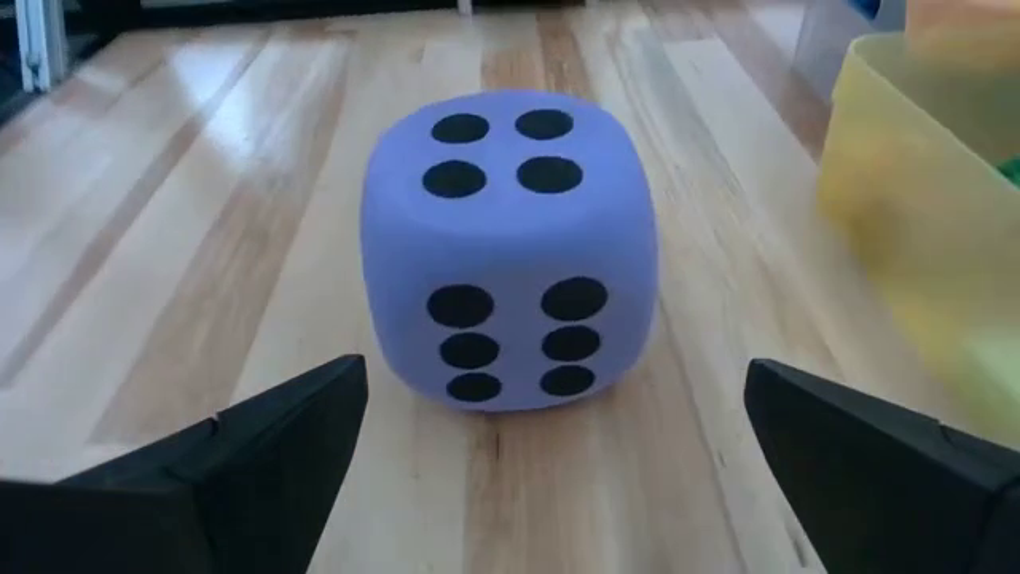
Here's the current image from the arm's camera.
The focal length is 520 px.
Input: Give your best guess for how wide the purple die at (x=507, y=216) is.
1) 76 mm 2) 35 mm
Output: 1)
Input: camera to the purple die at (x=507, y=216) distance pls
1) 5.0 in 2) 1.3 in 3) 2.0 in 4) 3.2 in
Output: 1)
